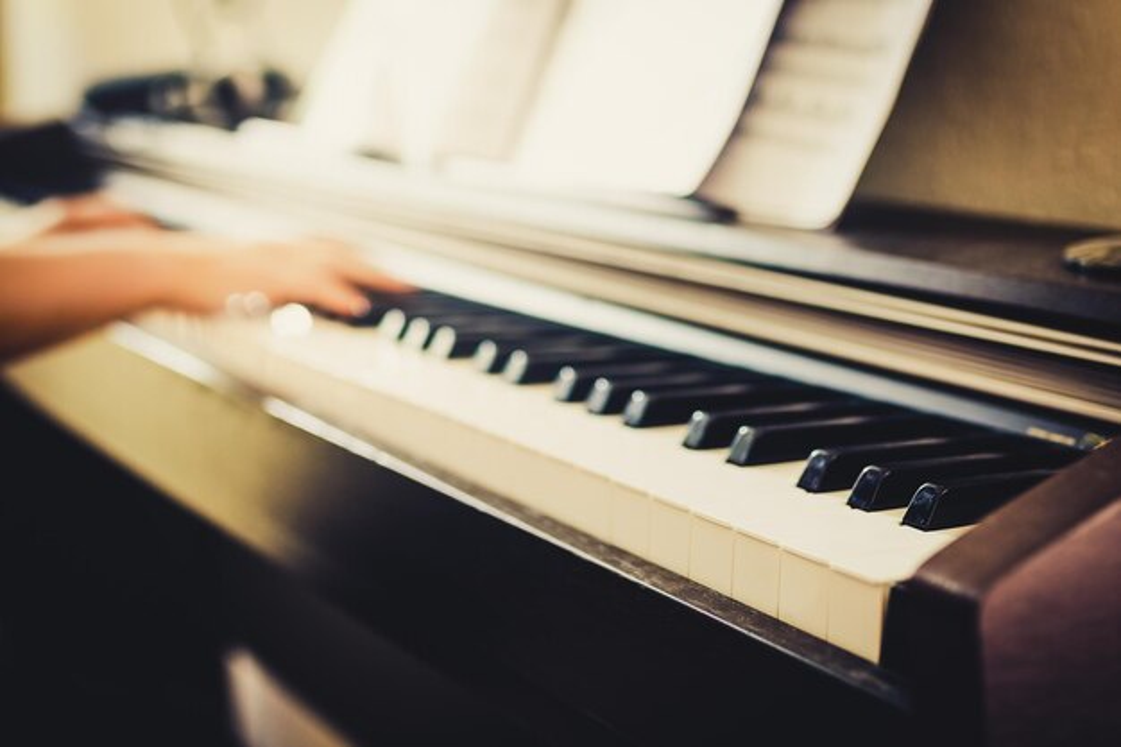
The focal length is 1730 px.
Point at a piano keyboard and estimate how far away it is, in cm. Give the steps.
Location: (650, 450)
Edges: (149, 321), (966, 529)
Apparent span = sqrt((966 - 149)^2 + (529 - 321)^2) = 843 px
Physical span: about 35.7 cm
Distance from the camera = focal length * physical span / apparent span = 1730 * 35.7 / 843 = 73.3 cm
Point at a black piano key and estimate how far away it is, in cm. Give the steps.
Location: (831, 436)
Edges: (731, 448), (969, 427)
Apparent span = sqrt((969 - 731)^2 + (448 - 427)^2) = 239 px
Physical span: about 10.0 cm
Distance from the camera = focal length * physical span / apparent span = 1730 * 10.0 / 239 = 72.4 cm
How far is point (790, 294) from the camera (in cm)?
81.5
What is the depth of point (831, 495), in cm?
67.2
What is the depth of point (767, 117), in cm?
87.7
